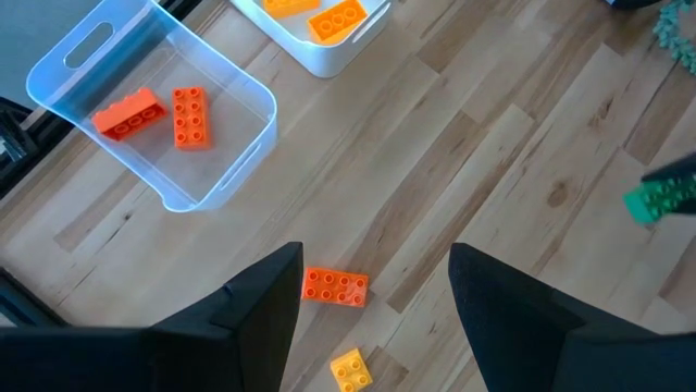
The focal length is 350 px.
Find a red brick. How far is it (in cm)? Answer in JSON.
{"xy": [334, 285], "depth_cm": 35.4}
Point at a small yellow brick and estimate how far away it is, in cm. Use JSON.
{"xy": [350, 369], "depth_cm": 35.1}
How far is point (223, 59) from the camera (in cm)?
33.5
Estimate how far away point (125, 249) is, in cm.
36.4
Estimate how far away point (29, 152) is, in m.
0.349
